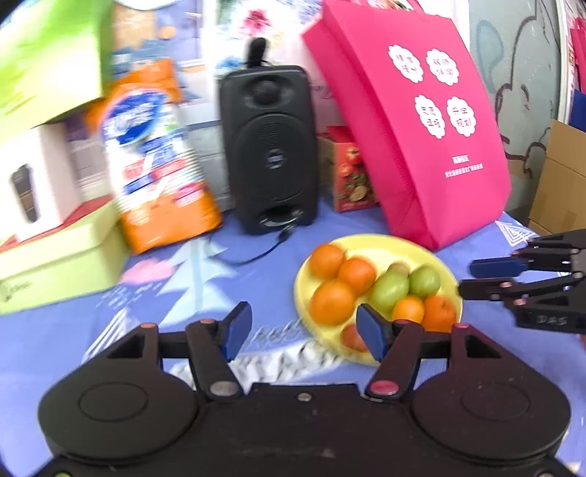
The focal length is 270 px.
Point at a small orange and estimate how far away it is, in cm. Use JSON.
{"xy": [332, 303], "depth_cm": 24.3}
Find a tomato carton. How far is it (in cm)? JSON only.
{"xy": [344, 179], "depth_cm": 40.8}
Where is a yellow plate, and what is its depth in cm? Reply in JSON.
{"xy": [383, 250], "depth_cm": 34.4}
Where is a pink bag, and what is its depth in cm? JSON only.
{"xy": [401, 76], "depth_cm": 33.4}
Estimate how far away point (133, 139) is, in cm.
30.5
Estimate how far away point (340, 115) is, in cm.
46.5
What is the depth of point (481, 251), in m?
0.34
